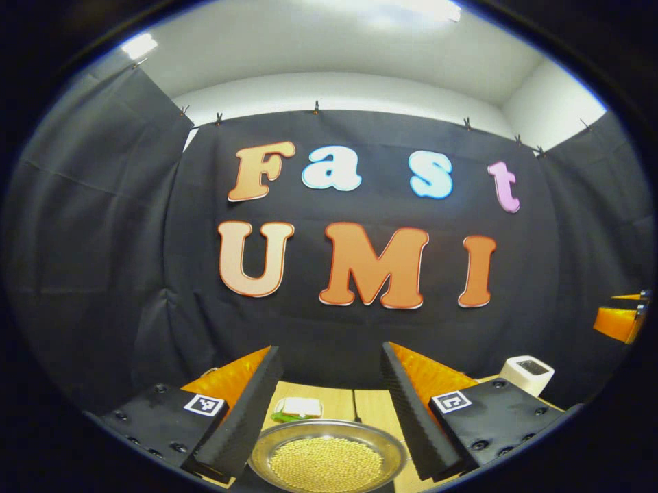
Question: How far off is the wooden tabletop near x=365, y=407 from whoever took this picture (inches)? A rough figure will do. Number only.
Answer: 23

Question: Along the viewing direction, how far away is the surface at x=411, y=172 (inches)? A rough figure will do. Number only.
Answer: 30

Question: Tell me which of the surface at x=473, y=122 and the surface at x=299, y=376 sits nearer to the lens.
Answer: surface at x=299, y=376

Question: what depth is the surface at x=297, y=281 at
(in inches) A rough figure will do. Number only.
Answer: 30

